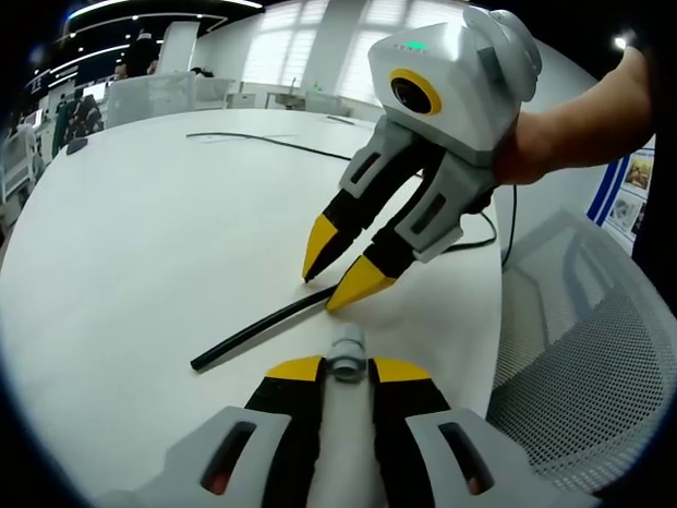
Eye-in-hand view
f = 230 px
Prompt: Tell me the distance between the camera and the point at (220, 155). In cm, please. Return JSON.
Response: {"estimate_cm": 34.7}

Prompt: Relative to the camera, is the point at (161, 288) farther off than the point at (297, 133)? Return JSON.
Response: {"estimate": false}

Prompt: Estimate how far from the lens the point at (485, 193) is. In cm, please. Return JSON.
Response: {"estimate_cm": 11.4}

Prompt: I want the depth gap: how far behind the point at (286, 278) is the point at (252, 232), in cm? Return JSON.
Response: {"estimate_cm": 3.1}

Prompt: What's the range from the camera to the point at (202, 226), in cm? Return JSON.
Response: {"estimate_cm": 19.2}

